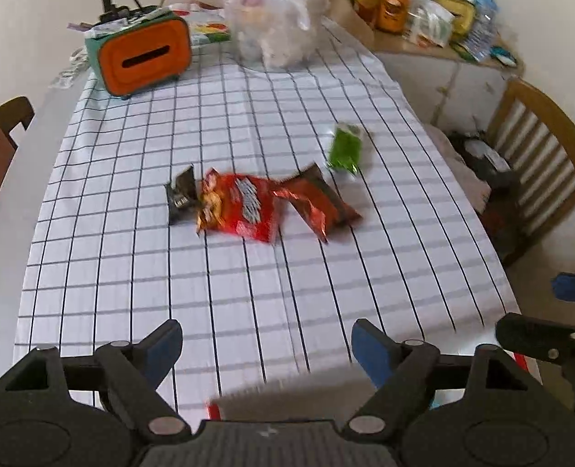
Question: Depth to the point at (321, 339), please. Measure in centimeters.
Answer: about 36.2 centimeters

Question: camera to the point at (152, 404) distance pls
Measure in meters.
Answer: about 0.064 meters

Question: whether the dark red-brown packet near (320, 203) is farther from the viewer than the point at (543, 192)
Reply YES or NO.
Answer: NO

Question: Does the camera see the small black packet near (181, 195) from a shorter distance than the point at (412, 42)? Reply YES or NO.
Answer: YES

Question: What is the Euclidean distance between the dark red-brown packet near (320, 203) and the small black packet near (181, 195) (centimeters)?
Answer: about 17.3 centimeters

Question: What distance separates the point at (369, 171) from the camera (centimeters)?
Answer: about 51.5 centimeters

